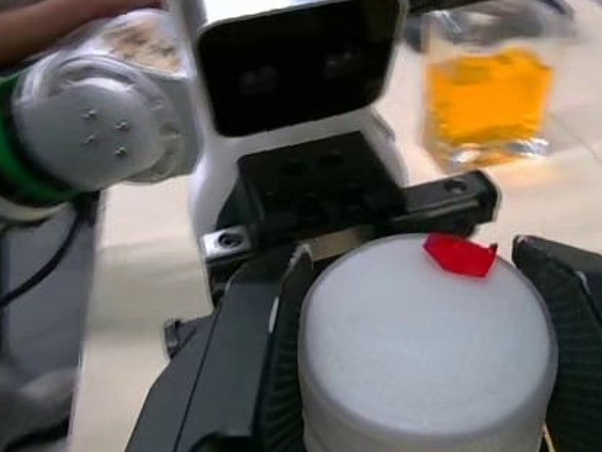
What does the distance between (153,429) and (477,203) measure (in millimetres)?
106

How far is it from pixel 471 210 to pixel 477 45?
0.291 metres

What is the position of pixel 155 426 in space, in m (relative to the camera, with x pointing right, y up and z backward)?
(-0.016, -0.022, -0.063)

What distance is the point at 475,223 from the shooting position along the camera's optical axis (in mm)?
148

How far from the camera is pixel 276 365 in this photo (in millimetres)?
67

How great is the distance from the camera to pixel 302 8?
0.103 m

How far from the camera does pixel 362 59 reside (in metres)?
0.121

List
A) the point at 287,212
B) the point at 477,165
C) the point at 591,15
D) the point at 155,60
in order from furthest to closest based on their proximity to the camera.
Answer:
the point at 591,15 > the point at 477,165 > the point at 155,60 > the point at 287,212

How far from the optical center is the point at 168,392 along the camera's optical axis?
0.216 ft

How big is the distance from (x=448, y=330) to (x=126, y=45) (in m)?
0.192

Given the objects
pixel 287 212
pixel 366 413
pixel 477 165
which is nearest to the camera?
pixel 366 413

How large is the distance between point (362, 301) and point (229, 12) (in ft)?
0.182

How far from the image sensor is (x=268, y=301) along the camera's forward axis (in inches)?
2.98

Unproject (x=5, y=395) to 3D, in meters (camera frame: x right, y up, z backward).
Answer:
(-0.466, -0.269, -0.950)

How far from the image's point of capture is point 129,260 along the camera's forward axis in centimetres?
39.4

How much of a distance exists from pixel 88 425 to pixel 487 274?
27.1 centimetres

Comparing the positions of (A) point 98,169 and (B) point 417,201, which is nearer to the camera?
(B) point 417,201

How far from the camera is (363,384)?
7.4 centimetres

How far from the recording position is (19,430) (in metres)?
0.961

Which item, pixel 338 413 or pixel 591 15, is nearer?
pixel 338 413

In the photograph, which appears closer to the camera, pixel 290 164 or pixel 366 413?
pixel 366 413

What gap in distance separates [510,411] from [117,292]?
33.2 cm

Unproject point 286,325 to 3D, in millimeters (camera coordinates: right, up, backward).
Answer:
(-2, -13, -76)
